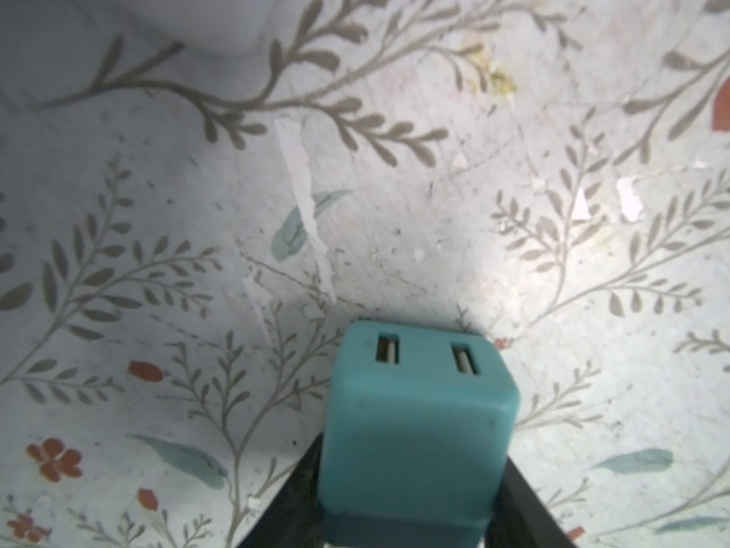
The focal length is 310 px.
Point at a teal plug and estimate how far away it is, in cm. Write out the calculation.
Location: (416, 403)
Edge pixels: (325, 429), (507, 451)
Span in the image = √((507 − 325)² + (451 − 429)²) = 183 px
Real span ≈ 3.9 cm
Depth = focal length × real span ÷ span in the image = 310 × 3.9 ÷ 183 = 6.6 cm
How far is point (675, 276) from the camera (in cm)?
8.0
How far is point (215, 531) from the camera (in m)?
0.108
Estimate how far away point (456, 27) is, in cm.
6.2
